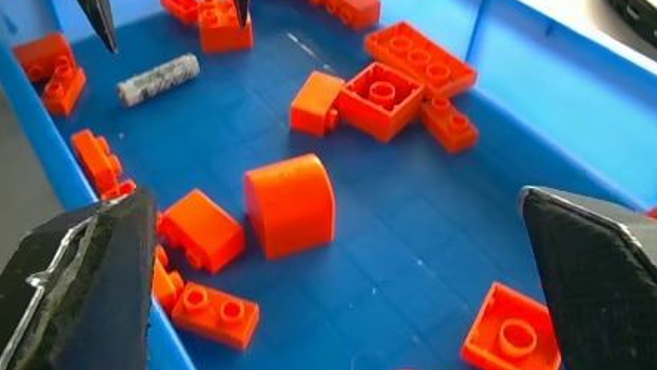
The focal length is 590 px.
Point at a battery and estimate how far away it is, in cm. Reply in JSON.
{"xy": [156, 80], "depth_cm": 31.1}
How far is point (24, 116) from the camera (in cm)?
23.7
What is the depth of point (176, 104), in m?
0.31
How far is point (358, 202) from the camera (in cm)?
26.4
